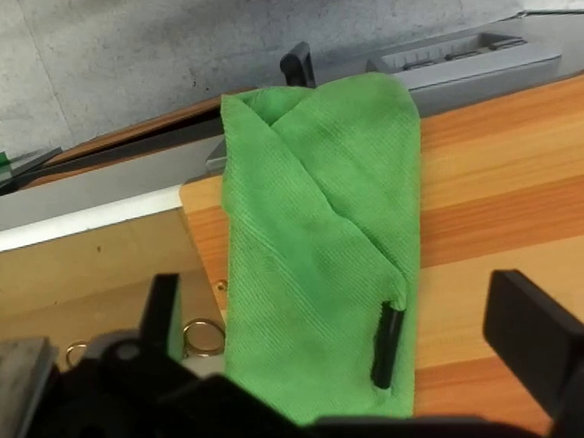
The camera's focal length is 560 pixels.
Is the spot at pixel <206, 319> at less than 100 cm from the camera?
yep
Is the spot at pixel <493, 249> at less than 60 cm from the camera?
yep
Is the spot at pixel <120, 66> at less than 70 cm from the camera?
nope
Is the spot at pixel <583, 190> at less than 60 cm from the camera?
yep
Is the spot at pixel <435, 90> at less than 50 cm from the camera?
yep
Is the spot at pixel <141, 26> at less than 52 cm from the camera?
nope
